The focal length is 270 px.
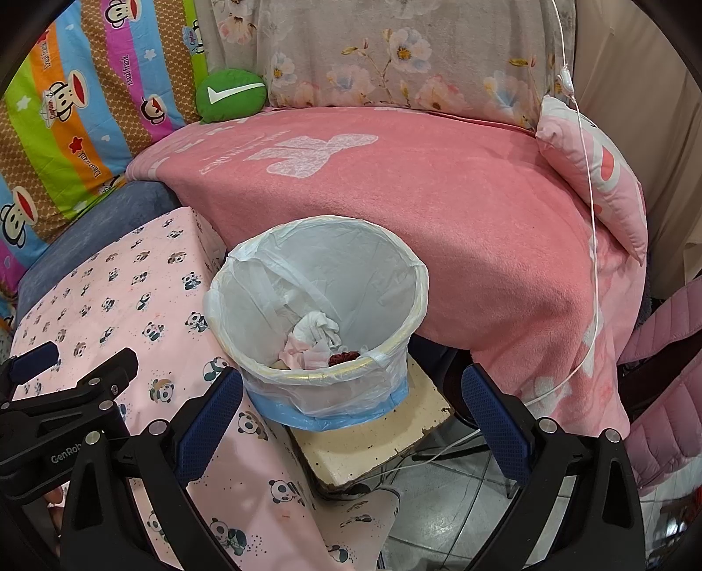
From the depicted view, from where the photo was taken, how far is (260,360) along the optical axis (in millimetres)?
378

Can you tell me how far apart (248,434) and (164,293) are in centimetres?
23.6

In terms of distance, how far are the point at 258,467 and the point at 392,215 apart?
1.036ft

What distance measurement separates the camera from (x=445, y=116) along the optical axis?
28.58 inches

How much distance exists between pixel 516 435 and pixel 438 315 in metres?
0.333

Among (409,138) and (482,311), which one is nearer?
(482,311)

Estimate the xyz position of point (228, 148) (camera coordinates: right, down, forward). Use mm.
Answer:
(-331, -391, 594)

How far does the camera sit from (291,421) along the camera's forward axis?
0.845 feet

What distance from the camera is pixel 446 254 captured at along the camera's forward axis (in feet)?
1.039

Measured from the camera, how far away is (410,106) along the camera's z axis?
2.529 feet

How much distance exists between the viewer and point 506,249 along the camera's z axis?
28.7 centimetres

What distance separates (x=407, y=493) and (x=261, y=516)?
77.3cm

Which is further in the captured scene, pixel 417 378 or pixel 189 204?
pixel 189 204

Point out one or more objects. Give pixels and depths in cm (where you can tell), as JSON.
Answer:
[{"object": "pink blanket", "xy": [439, 211], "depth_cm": 33.4}, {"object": "small bin", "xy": [325, 387], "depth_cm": 23.1}, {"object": "pink pillow", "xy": [606, 176]}, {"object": "cream block", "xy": [373, 444], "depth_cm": 39.6}, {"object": "green cushion", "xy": [231, 95], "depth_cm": 88.6}, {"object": "white cable", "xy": [592, 219]}]

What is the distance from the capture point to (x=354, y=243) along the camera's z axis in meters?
0.381

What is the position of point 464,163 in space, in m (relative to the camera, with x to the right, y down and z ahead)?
(0.209, -0.247, 0.436)

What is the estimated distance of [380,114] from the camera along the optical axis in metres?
0.713

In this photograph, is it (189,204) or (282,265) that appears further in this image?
(189,204)
